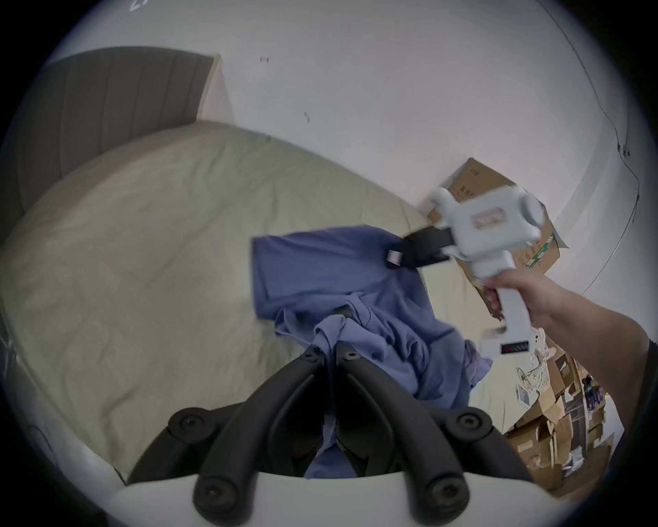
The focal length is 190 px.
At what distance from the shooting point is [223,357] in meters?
0.177

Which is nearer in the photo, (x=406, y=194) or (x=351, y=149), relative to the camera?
(x=351, y=149)

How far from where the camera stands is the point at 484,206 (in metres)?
0.164

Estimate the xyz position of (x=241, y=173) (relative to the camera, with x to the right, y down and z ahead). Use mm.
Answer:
(-231, -240, 445)

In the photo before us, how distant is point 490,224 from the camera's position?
16.2cm

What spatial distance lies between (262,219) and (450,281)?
621 mm

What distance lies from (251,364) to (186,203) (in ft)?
1.002

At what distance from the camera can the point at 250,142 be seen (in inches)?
25.75

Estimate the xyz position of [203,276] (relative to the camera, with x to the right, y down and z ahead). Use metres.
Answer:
(-0.168, 0.016, 0.225)

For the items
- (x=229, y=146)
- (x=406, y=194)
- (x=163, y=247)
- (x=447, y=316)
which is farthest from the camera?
(x=406, y=194)

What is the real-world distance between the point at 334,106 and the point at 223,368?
107.7 cm

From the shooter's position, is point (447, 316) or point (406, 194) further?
point (406, 194)

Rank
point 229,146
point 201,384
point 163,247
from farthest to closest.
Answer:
point 229,146
point 163,247
point 201,384

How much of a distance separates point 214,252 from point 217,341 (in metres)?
0.134

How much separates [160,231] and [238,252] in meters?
0.140

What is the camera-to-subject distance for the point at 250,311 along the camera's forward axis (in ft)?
0.752

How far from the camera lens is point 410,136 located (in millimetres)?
846

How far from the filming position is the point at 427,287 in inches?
18.87

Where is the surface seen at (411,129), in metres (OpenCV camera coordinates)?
(0.435, -0.718, 0.819)

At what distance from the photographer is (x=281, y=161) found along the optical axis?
62.5cm

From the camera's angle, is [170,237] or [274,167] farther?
[274,167]

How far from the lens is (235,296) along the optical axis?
9.13 inches

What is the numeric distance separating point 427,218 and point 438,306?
2.790 feet
